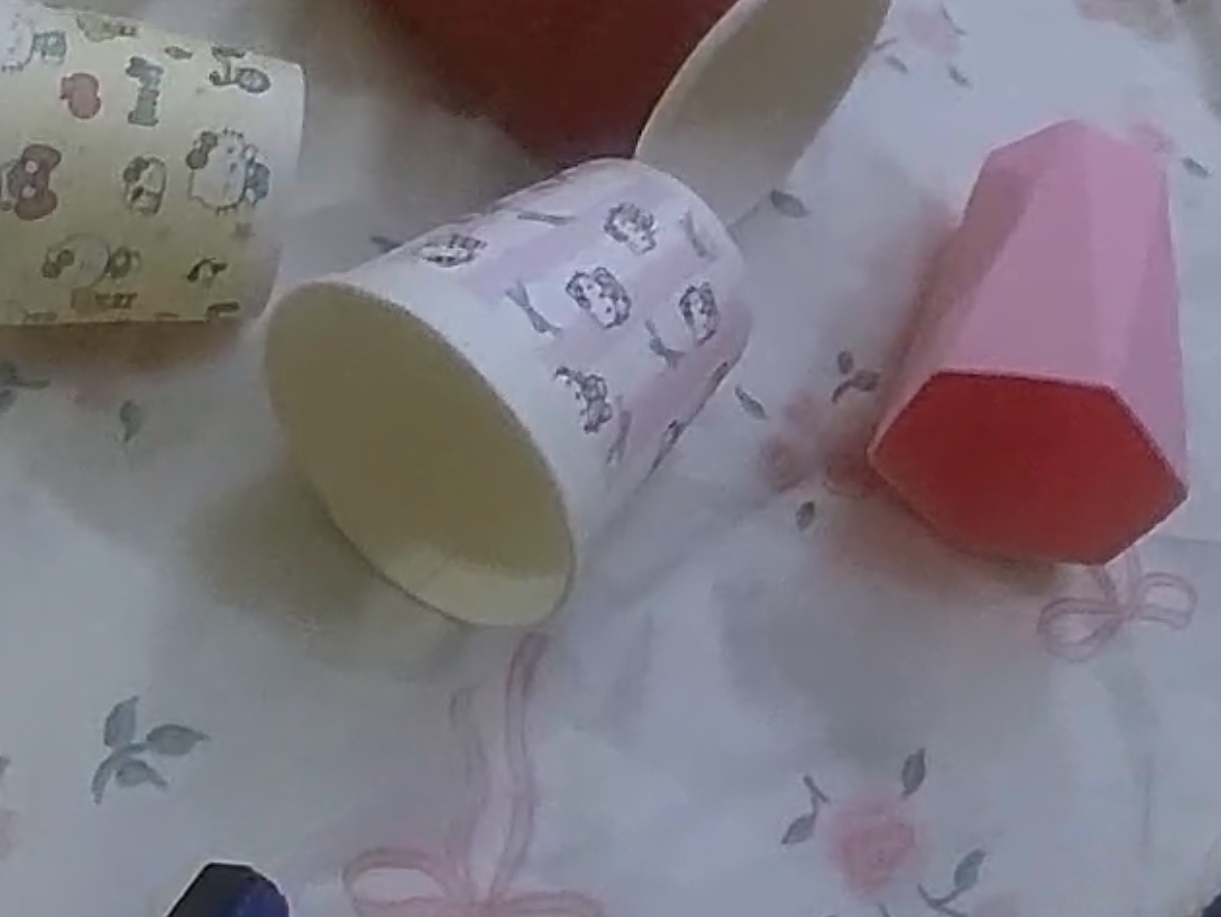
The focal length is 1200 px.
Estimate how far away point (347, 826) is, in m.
0.202
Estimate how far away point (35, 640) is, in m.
0.192
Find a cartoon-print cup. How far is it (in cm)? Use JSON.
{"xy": [479, 394], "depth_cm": 17.4}
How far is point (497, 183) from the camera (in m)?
0.263
